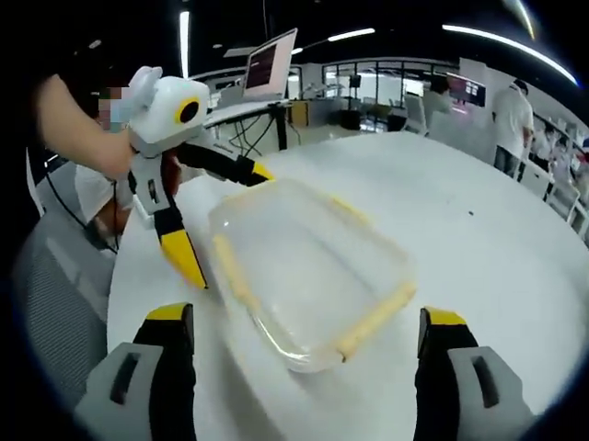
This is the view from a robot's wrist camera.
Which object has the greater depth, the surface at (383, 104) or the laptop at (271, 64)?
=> The surface at (383, 104)
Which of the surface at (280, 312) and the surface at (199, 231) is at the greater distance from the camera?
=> The surface at (199, 231)
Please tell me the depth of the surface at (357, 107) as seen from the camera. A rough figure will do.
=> ~4087mm
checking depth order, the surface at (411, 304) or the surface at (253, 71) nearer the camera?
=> The surface at (411, 304)
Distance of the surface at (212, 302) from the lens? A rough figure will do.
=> ~175mm
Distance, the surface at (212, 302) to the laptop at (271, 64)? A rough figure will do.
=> ~663mm
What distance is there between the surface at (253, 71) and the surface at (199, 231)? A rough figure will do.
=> ~656mm
